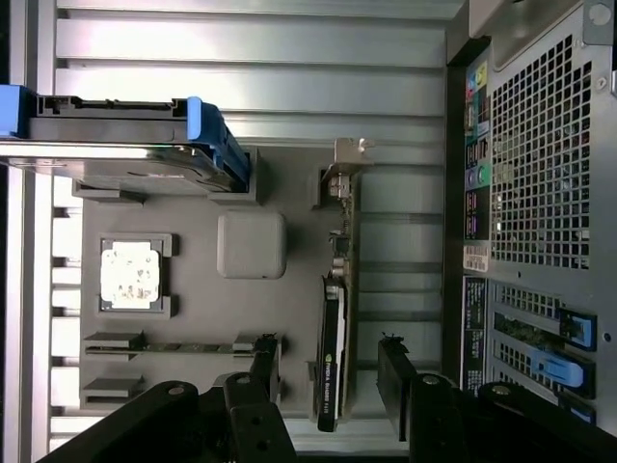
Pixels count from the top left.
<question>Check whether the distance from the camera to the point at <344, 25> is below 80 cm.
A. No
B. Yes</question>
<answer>B</answer>
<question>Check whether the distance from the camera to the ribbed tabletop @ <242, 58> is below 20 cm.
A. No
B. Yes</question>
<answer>A</answer>
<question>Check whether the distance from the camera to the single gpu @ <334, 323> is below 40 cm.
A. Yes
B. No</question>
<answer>A</answer>
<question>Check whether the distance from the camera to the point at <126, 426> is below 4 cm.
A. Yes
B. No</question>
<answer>B</answer>
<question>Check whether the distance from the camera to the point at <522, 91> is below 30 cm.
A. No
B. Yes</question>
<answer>B</answer>
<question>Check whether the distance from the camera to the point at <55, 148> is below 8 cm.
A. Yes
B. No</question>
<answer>B</answer>
